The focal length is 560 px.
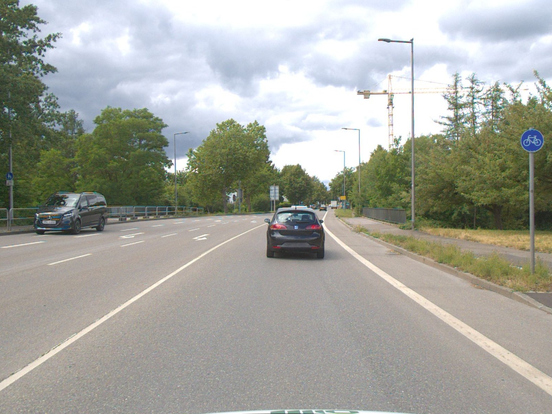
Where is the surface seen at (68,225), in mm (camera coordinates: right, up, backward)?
(-9658, -796, -26110)

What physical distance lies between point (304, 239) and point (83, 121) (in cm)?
5715

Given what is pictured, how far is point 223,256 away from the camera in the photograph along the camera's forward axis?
1586cm

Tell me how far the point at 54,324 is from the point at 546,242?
1723 centimetres

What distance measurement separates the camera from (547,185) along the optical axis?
24.4 meters

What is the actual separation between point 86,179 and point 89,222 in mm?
39250

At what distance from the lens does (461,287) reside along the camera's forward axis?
10.4 m

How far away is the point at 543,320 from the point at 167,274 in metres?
7.30

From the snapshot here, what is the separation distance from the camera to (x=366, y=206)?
193ft

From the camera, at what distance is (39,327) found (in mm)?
6733

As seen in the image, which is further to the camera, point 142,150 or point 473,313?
point 142,150

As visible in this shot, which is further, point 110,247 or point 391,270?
point 110,247

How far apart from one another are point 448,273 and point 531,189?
13025mm

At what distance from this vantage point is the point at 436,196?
32754 mm

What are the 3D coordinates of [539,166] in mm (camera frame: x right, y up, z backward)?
(11229, 1626, -23532)

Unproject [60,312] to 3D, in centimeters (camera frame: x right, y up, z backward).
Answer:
(-297, -138, -775)

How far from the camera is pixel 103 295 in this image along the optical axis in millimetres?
9112

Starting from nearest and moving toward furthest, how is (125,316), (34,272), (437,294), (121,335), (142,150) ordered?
(121,335) → (125,316) → (437,294) → (34,272) → (142,150)

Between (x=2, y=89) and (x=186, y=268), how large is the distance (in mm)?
21028

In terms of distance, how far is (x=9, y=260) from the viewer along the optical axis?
14.0m

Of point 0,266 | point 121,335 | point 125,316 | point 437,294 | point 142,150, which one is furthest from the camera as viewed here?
point 142,150

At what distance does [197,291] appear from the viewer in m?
9.60

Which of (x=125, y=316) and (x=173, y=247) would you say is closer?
(x=125, y=316)
